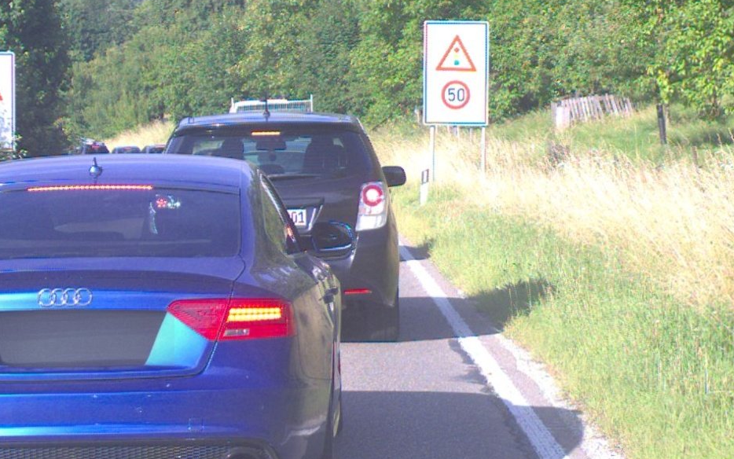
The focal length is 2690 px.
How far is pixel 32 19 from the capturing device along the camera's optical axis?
199 feet

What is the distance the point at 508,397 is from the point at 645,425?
2221mm

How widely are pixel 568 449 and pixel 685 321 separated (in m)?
3.76

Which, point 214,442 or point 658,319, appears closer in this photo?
point 214,442

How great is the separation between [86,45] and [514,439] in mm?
49977

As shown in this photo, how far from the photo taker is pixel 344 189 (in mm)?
18008

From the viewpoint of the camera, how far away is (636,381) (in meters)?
14.8

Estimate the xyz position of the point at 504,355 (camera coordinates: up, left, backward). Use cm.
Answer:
(-81, -89, -1755)

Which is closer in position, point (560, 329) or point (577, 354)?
point (577, 354)

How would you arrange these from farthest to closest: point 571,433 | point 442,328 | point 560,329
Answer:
point 442,328 > point 560,329 > point 571,433

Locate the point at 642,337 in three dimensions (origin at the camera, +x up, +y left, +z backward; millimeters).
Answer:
(-652, -1672, -16380)

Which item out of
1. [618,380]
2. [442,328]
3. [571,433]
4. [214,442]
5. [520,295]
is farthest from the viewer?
[520,295]

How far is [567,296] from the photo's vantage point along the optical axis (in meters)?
21.0

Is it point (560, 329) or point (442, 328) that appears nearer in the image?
point (560, 329)

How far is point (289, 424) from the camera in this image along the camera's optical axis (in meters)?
9.24

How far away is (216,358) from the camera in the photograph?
362 inches

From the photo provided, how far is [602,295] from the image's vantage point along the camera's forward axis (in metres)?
20.3

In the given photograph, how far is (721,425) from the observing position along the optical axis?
12482 millimetres

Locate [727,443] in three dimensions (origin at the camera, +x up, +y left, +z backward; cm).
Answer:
(-93, -158, -1183)

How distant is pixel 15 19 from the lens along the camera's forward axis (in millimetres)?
60400

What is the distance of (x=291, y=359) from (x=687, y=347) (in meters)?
6.44

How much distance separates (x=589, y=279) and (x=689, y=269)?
8.23 ft

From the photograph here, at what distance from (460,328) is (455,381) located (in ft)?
13.9
